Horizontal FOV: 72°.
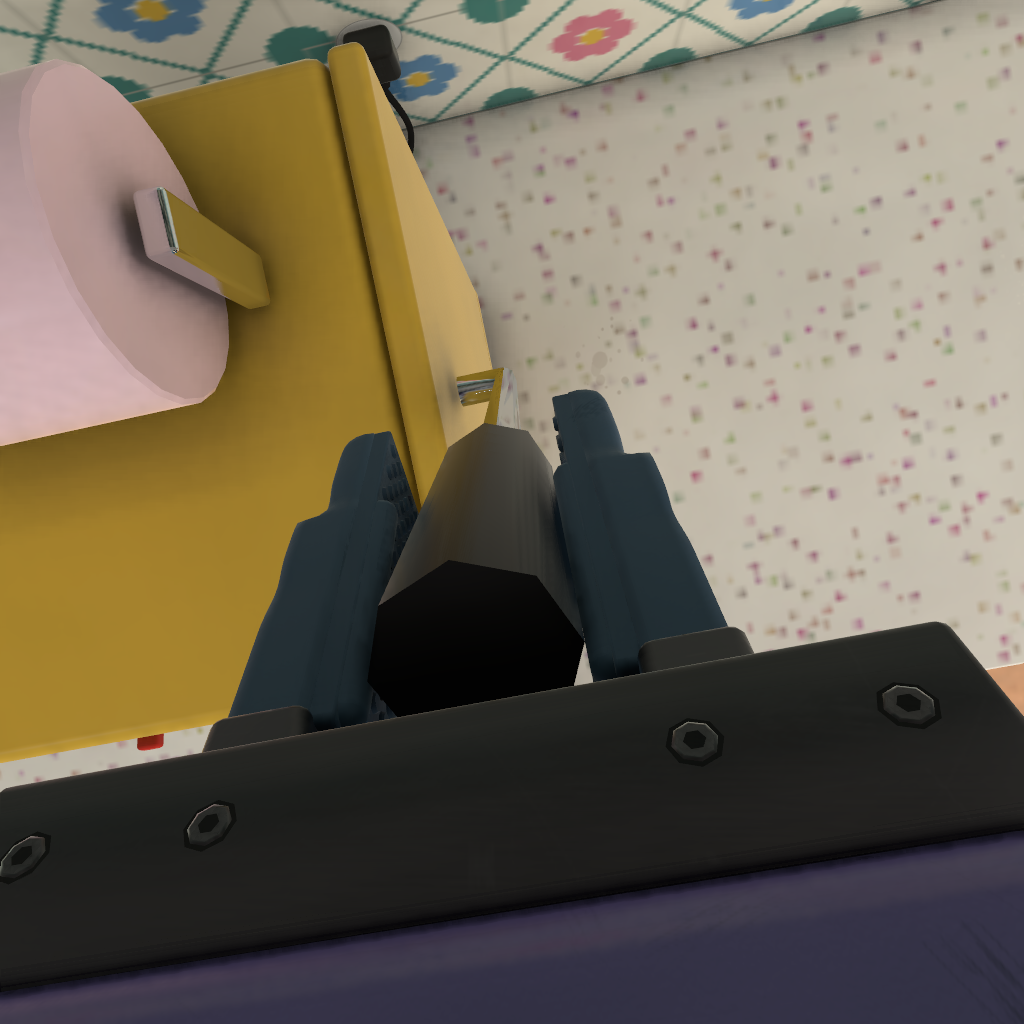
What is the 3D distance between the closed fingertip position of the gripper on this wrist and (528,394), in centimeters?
54.4

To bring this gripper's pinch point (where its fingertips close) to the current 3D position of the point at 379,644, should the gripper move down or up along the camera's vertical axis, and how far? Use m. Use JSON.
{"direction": "down", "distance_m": 0.026}

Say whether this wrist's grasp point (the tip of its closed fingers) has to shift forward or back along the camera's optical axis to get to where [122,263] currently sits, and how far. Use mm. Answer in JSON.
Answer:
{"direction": "forward", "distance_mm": 49}

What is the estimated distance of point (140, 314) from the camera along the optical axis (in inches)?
8.13

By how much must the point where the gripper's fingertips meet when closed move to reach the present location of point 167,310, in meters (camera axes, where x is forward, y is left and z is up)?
(0.069, 0.103, 0.054)

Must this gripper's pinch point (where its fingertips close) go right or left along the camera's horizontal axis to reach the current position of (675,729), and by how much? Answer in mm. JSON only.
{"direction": "right", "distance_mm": 20}

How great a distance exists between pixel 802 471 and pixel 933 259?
227 millimetres

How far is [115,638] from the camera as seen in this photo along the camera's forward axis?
287 mm

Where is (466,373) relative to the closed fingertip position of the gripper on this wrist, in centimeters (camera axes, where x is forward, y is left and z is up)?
(25.9, 2.1, 7.1)

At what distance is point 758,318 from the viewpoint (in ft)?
2.196

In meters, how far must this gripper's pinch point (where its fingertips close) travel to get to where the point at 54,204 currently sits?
0.130

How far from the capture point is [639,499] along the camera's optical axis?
0.107m

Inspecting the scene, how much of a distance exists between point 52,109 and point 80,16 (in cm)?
37.9

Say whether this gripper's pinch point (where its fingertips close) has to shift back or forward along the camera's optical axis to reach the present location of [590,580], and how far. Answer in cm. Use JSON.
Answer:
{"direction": "back", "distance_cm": 5.8}

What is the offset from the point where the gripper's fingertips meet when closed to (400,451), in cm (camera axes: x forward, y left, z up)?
(12.4, 3.8, 1.4)

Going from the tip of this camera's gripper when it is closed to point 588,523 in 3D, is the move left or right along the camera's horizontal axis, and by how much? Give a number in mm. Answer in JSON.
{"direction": "right", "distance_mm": 17}

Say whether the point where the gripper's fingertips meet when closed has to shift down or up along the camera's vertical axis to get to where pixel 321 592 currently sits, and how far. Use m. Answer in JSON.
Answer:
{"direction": "down", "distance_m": 0.021}

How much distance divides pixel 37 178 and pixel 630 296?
1.857ft

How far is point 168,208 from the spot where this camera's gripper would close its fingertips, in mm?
133

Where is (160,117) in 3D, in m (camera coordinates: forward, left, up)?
(0.271, 0.135, 0.151)
